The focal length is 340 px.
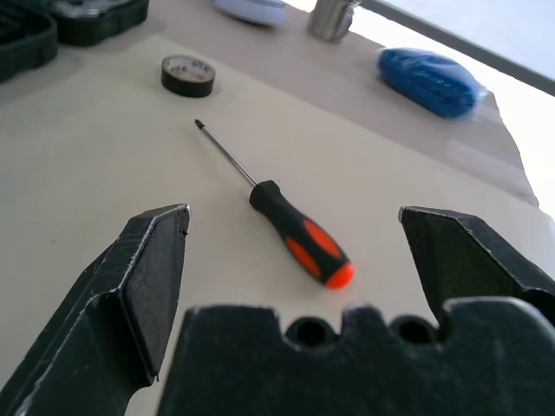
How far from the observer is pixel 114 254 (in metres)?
0.066

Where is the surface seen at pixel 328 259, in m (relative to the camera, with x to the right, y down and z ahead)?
(0.034, 0.033, 0.214)

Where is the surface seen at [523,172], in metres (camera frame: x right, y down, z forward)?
(0.353, -0.048, 0.477)

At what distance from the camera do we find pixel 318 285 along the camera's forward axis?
0.750 feet

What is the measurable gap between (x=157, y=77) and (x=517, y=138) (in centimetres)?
57.9

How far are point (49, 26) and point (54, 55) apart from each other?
0.080 feet

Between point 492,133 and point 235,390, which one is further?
point 492,133

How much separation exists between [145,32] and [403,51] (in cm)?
37.0

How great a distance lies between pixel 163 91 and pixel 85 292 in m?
0.316

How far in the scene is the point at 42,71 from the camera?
297 mm

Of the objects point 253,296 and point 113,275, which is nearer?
point 113,275

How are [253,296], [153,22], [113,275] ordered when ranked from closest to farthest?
1. [113,275]
2. [253,296]
3. [153,22]

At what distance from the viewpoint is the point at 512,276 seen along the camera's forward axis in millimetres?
60

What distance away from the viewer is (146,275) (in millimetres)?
67

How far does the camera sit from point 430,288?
0.287 feet

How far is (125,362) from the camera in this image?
0.063 metres

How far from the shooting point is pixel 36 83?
284 millimetres

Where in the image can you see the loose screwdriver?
[286,230]
